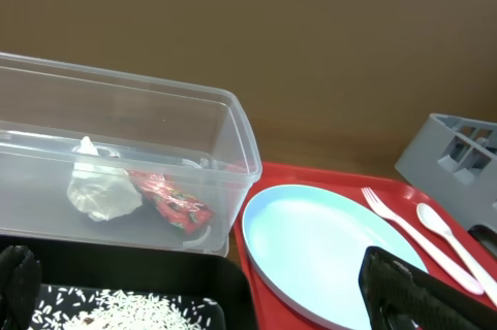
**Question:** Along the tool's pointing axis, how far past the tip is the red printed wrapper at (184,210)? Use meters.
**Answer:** Around 0.156 m.

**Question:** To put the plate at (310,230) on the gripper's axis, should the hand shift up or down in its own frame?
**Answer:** Down.

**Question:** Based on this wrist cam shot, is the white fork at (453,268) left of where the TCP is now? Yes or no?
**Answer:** No.

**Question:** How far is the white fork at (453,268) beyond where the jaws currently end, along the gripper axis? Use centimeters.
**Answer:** Around 18.8 cm.

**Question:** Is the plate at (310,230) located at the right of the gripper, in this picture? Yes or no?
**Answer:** Yes.

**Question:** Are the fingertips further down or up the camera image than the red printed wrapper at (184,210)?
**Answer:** Down.

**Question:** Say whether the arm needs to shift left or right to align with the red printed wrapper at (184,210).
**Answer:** Left.

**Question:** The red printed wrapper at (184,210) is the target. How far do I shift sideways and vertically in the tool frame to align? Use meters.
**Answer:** Left by 0.013 m, then down by 0.100 m.

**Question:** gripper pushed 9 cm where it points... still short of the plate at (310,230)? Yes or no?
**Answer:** Yes.

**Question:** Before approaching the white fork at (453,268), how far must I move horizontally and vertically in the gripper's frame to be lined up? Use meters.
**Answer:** Right by 0.267 m, then down by 0.199 m.

